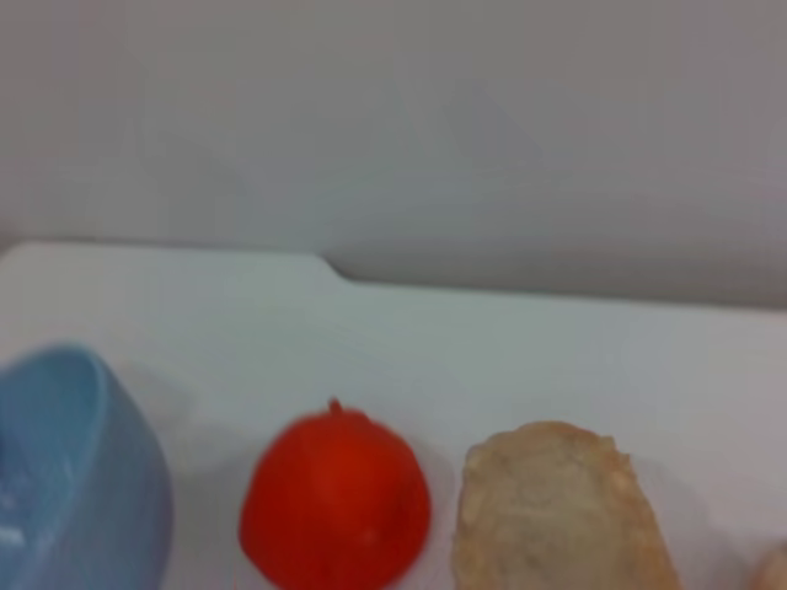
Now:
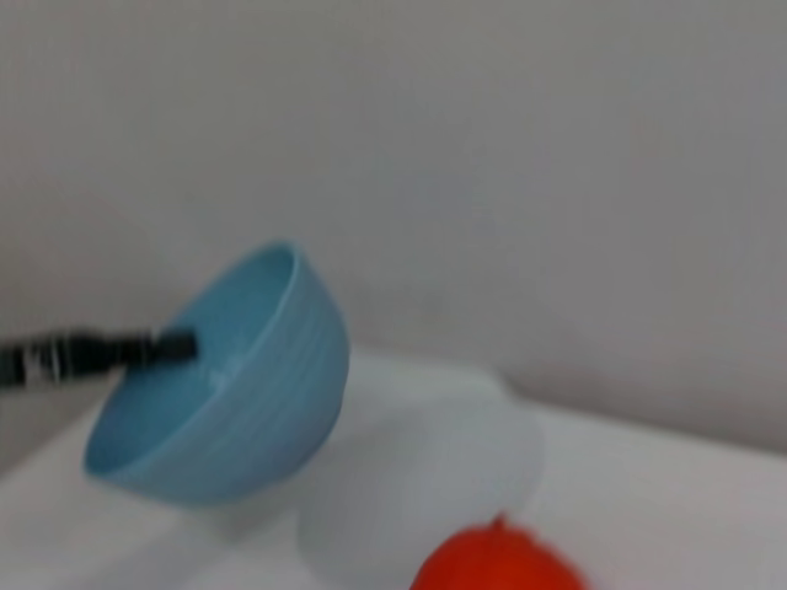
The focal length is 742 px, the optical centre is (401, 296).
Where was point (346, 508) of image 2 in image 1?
[186, 386]
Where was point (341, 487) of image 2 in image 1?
[179, 365]
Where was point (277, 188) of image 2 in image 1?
[50, 43]
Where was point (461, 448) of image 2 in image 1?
[300, 309]
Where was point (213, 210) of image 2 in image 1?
out of view
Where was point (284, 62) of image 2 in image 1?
out of view
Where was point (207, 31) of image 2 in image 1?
out of view
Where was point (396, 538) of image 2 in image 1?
[241, 408]
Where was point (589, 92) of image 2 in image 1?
out of view
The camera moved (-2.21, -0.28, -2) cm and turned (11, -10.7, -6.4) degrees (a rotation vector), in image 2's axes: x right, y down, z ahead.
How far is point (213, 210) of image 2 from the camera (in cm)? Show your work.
Match in image 1: out of view, so can't triangulate
Depth ≈ 63.8 cm
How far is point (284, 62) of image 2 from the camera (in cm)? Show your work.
Match in image 1: out of view, so can't triangulate
Depth ≈ 49.5 cm
